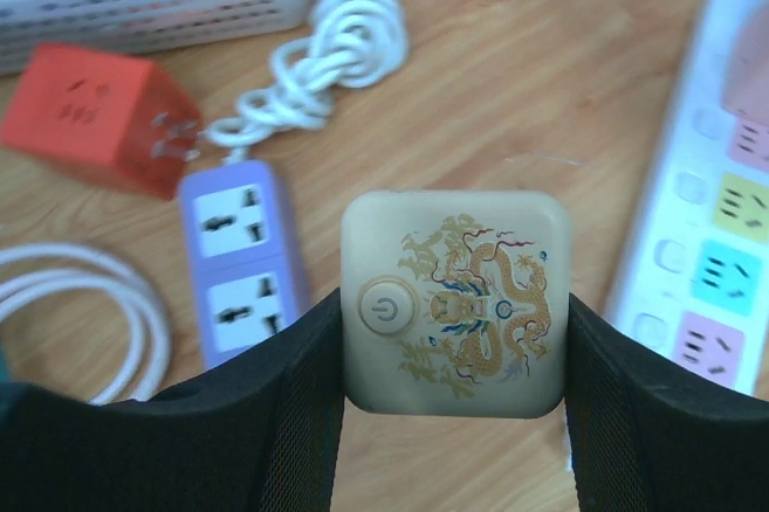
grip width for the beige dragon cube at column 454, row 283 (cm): 5.5
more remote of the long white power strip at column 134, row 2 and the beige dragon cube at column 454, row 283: long white power strip
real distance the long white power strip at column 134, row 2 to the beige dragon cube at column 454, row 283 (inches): 9.5
